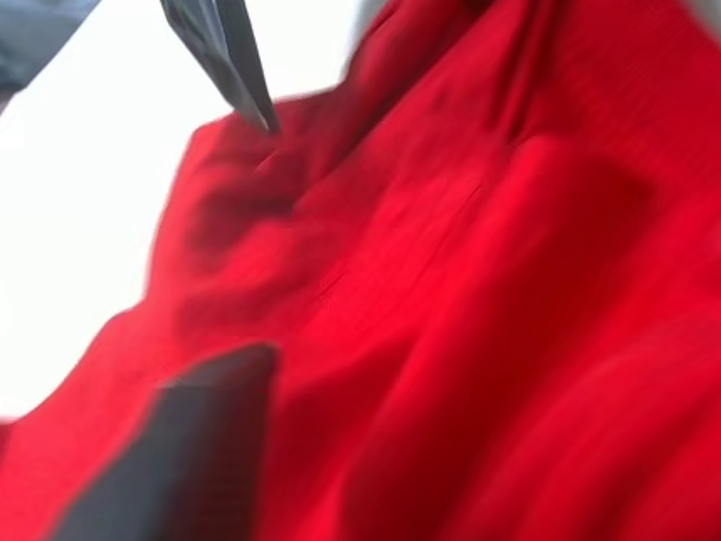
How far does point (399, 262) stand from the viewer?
13.5 cm

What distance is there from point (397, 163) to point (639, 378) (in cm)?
8.3

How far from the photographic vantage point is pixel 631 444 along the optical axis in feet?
0.267

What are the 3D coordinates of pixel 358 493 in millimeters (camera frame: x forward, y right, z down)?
(103, 0, 35)

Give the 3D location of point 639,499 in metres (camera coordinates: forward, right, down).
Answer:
(0.078, 0.034, 0.028)

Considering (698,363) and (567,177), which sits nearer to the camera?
(698,363)

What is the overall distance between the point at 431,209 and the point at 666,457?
0.246 feet

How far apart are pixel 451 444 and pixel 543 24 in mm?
98

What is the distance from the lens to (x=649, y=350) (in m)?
0.091

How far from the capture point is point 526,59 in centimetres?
14.3

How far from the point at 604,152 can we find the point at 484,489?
6.8cm

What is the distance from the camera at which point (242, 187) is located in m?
0.177

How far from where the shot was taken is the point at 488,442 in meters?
0.101

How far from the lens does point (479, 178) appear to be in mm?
135

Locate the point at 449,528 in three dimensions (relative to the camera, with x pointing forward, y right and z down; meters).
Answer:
(0.095, 0.013, 0.038)

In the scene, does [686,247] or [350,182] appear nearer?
[686,247]

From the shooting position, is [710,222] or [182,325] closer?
[710,222]

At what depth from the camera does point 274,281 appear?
6.10 inches

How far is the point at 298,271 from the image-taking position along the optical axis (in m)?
0.153

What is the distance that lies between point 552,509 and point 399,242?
0.069m
